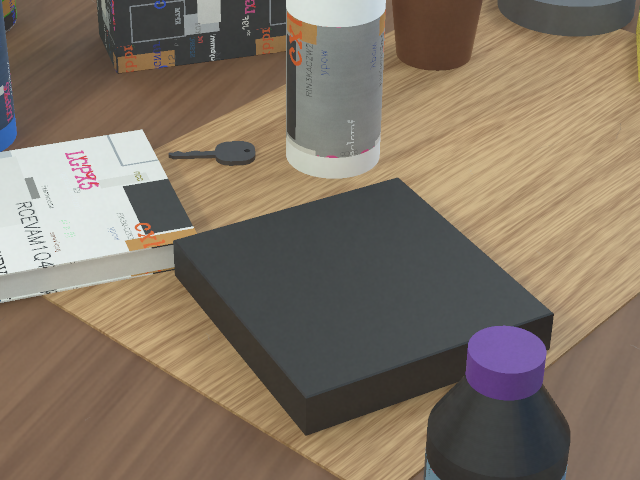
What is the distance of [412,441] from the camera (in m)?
0.71

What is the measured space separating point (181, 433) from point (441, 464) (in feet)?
0.60

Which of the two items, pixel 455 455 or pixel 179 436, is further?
pixel 179 436

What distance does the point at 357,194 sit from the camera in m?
0.85

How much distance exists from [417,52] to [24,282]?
1.188ft

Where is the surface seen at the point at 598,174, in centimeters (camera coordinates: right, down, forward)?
(17.5, -4.1, 92.6)

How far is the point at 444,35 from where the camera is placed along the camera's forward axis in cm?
102.5

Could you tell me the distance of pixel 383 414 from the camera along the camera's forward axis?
2.395 ft

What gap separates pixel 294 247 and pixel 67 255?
12.5 cm

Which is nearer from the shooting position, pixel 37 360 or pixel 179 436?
pixel 179 436

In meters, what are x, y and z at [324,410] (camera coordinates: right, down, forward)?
(0.002, 0.082, 0.712)

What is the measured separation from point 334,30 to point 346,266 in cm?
15.3

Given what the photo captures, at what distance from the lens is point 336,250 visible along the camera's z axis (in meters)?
0.81

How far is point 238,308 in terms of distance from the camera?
0.76m

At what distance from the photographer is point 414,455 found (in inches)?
27.76

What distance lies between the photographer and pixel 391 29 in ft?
3.62

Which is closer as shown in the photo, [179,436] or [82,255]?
[179,436]

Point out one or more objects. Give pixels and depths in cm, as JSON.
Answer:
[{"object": "key", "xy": [223, 153], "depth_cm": 93.6}, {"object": "box", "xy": [352, 300], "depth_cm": 76.8}]
